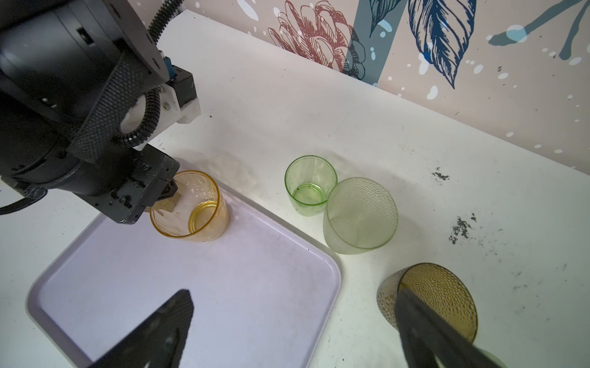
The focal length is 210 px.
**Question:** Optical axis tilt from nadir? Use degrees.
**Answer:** 26 deg

